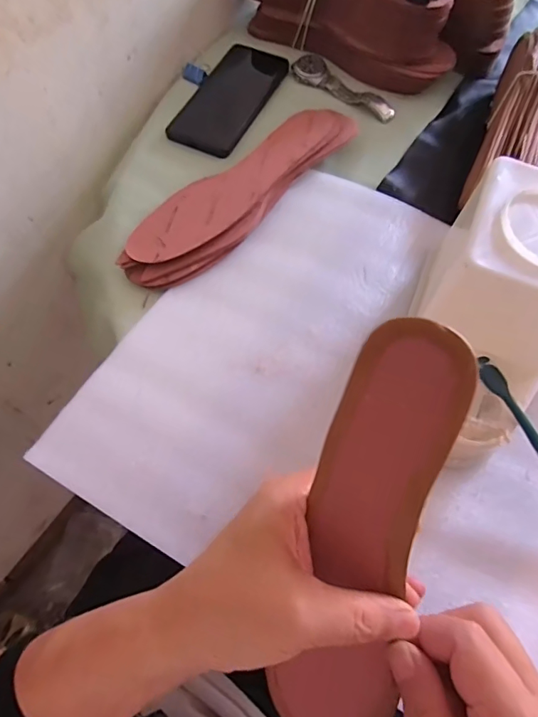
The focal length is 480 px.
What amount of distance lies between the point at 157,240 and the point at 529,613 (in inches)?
16.00

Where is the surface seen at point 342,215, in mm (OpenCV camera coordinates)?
(71, -137, 458)

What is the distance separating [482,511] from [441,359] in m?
0.184

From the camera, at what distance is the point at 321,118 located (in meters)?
0.486

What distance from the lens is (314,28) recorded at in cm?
55.3

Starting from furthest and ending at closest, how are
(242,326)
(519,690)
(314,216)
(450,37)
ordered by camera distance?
(450,37) → (314,216) → (242,326) → (519,690)

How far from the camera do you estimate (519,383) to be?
340 millimetres

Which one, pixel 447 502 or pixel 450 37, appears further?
pixel 450 37

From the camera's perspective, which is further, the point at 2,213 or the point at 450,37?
the point at 450,37

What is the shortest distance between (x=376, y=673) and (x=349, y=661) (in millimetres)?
15

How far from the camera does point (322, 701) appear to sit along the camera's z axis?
0.887 feet

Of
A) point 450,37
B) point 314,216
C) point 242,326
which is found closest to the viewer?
point 242,326

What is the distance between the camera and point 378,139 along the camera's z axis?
0.517 m

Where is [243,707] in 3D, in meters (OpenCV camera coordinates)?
(-0.023, 0.307, 0.419)

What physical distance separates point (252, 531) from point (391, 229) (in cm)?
32.2

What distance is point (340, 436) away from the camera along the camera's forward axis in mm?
233

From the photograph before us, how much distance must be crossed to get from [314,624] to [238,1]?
0.674 metres

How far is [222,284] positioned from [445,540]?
0.266 meters

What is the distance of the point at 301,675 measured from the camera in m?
0.278

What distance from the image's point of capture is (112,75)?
1.597 ft

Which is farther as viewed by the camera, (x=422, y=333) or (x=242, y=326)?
(x=242, y=326)

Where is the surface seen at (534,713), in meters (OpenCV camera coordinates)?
(0.113, 0.152, 0.203)

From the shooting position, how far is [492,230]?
312 mm
